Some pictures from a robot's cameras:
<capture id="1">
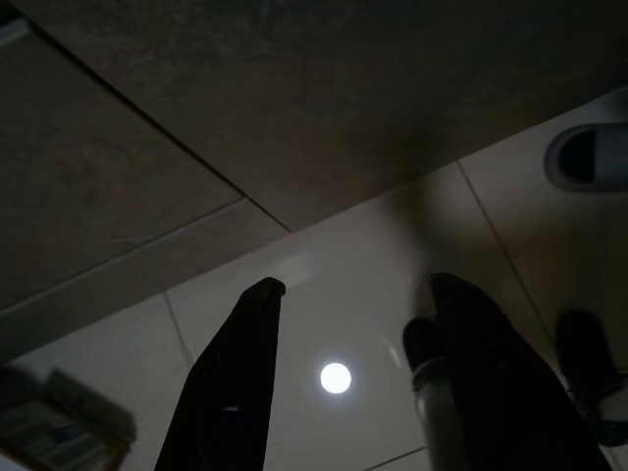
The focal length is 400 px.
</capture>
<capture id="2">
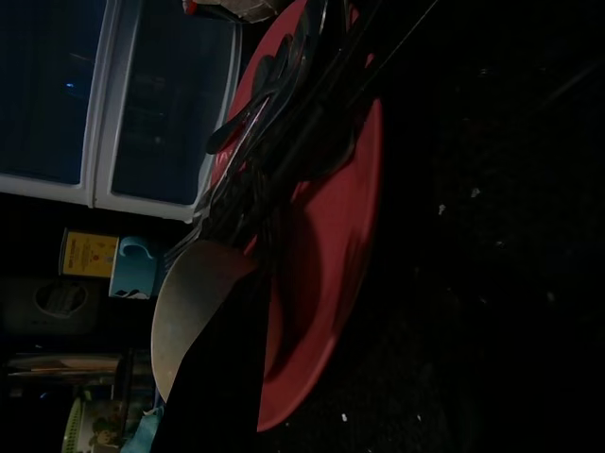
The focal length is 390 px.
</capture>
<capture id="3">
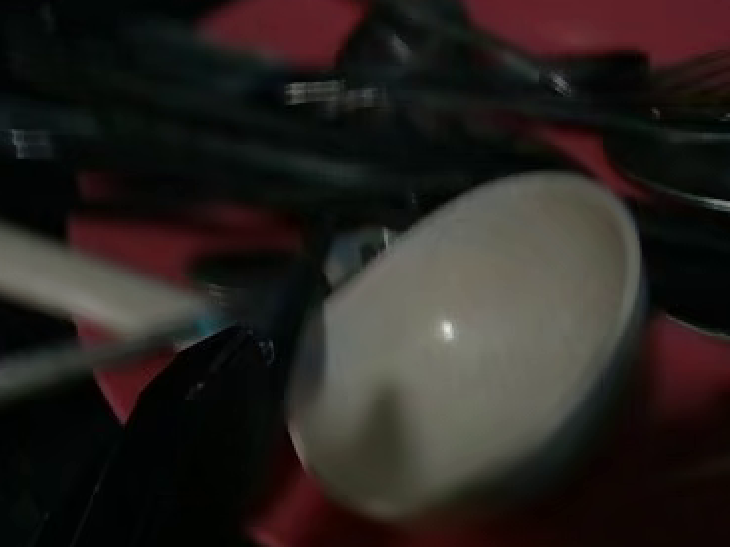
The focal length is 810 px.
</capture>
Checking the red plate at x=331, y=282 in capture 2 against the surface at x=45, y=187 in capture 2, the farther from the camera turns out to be the surface at x=45, y=187 in capture 2.
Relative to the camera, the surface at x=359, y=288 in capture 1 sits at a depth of 67.6 centimetres.
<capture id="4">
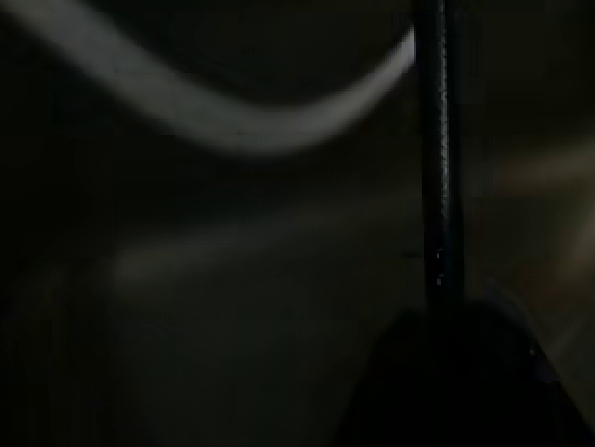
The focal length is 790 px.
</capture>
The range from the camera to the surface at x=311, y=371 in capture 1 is 67.9 centimetres.
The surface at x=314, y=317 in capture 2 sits 14.1 centimetres from the camera.
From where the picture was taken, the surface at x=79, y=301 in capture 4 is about 35.6 centimetres away.
